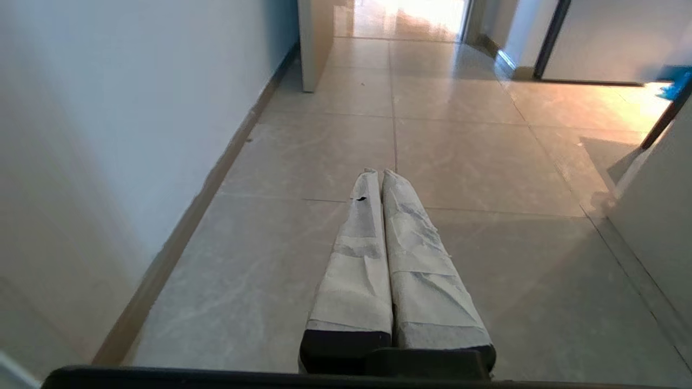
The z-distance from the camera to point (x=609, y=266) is 99 cm.
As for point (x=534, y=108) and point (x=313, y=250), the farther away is point (x=534, y=108).
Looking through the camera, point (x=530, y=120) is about 166 cm away.
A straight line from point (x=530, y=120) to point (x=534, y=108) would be 14 cm long.
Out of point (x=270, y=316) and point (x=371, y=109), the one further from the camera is point (x=371, y=109).
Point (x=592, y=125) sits 164 cm from the camera.
